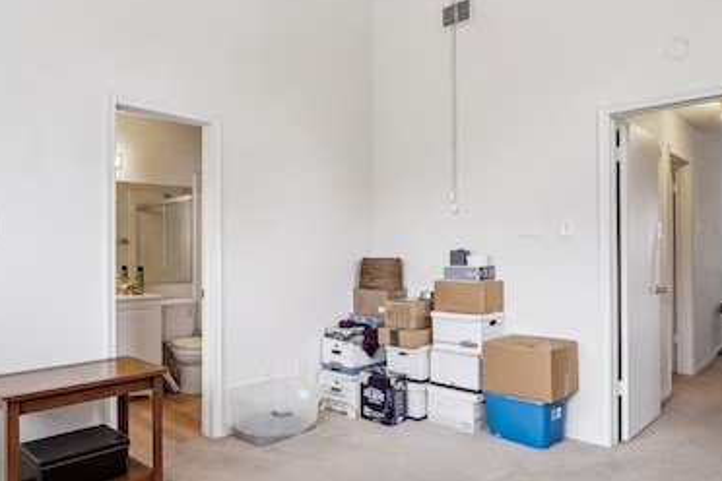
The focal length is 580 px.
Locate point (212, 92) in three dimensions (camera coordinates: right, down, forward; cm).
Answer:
(-94, -93, 360)

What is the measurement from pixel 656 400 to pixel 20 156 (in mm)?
4192

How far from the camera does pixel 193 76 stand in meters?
3.50

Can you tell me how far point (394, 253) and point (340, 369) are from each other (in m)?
1.02

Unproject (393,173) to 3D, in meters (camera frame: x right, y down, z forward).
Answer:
(0.24, -0.53, 4.61)

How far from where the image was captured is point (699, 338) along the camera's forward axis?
5.71m

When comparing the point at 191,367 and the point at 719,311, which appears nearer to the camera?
the point at 191,367

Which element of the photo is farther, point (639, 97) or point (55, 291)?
point (639, 97)

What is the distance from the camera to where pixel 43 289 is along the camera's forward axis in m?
2.80

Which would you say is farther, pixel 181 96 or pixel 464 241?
pixel 464 241

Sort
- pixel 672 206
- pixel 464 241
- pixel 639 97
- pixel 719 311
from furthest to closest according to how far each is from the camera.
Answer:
pixel 719 311 > pixel 672 206 > pixel 464 241 > pixel 639 97

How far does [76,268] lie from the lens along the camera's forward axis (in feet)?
9.57

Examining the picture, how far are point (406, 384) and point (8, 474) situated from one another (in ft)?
7.99

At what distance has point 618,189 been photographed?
11.8ft

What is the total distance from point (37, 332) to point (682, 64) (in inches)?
143

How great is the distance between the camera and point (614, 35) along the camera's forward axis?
348 centimetres

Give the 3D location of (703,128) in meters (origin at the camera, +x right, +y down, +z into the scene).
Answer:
(3.45, -1.13, 6.05)

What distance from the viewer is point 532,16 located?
380 cm

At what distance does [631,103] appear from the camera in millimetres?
3408

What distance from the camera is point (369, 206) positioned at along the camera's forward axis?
4696 mm

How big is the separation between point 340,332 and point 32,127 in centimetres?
239

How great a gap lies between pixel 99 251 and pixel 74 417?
0.87 metres

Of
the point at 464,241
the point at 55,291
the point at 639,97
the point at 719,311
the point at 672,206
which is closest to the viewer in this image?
the point at 55,291
